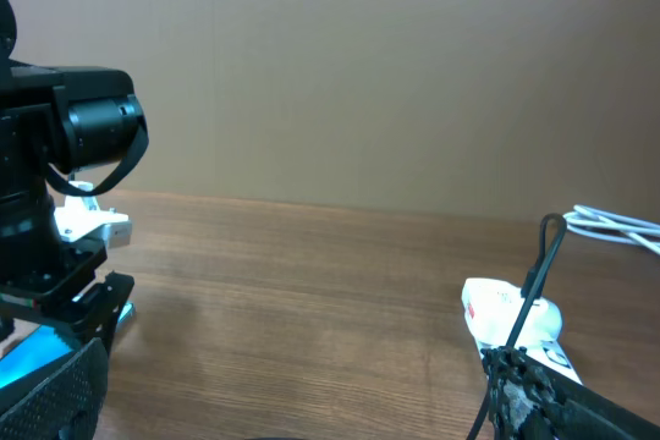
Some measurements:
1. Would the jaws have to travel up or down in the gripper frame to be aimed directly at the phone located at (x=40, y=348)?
down
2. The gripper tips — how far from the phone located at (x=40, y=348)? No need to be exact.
approx. 0.33 m
